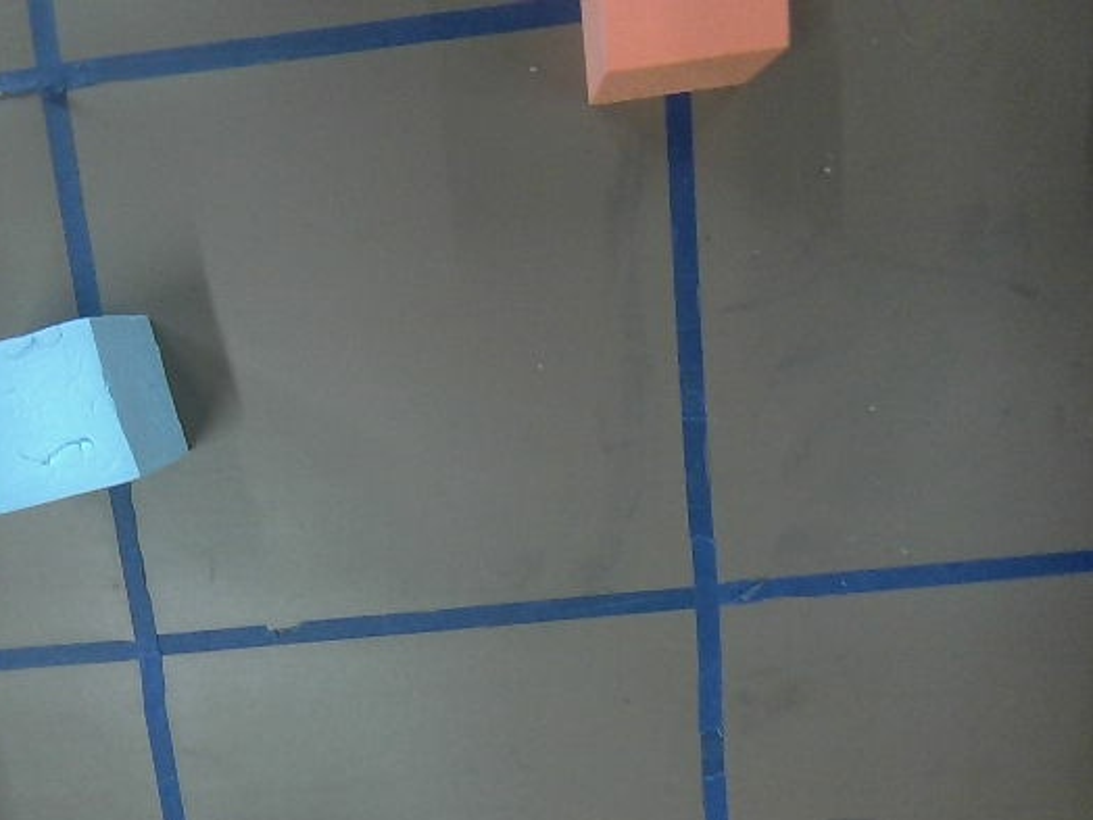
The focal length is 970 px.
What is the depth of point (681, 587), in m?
0.41
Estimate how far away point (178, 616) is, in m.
0.42
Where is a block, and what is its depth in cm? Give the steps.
Position in the image: (63, 405)
Endpoints: (42, 331), (86, 492)
Apparent size = √((86 − 42)² + (492 − 331)²) = 167 px
True size ≈ 5.9 cm
Distance from the camera = focal length × true size ÷ apparent size = 970 × 5.9 ÷ 167 = 34.3 cm
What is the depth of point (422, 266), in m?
0.39
